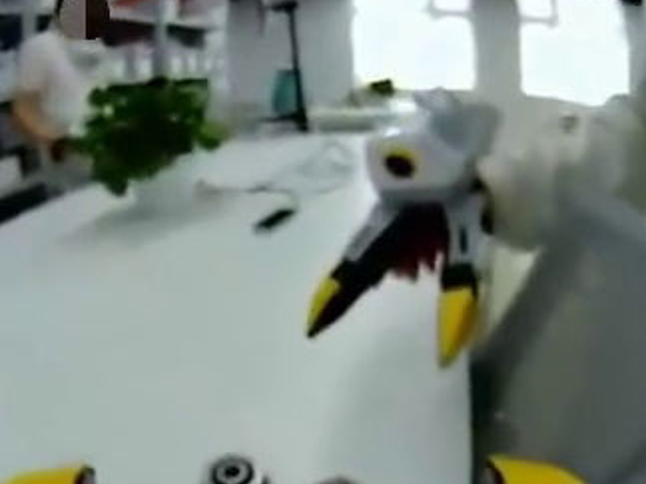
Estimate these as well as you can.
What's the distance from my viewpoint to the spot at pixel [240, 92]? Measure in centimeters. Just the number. 494.9
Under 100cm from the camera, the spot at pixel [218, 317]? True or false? true
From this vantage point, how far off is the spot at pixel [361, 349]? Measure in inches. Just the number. 16.1
